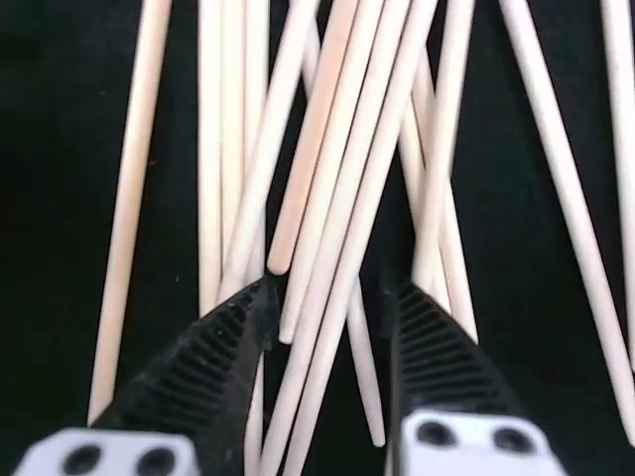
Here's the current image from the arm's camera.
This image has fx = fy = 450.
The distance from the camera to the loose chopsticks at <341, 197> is twelve centimetres.
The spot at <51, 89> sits eleven centimetres from the camera.
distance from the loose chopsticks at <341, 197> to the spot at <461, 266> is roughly four centimetres
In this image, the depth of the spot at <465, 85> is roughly twelve centimetres.
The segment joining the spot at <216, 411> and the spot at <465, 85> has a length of ten centimetres.
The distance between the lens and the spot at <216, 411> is nine centimetres.
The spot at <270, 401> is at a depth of thirteen centimetres.
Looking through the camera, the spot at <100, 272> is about twelve centimetres away.
